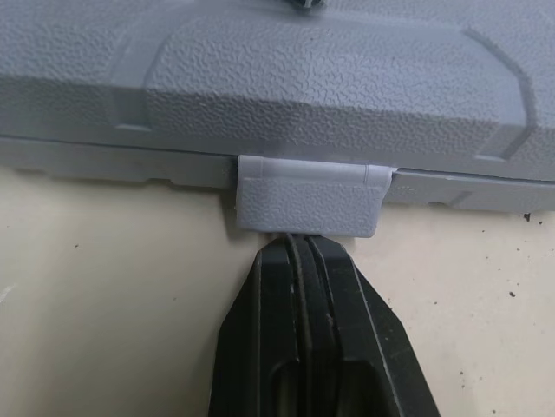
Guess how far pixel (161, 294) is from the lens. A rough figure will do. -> 90 mm
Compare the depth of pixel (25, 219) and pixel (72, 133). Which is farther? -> Pixel (25, 219)
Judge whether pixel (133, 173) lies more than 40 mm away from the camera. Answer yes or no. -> Yes
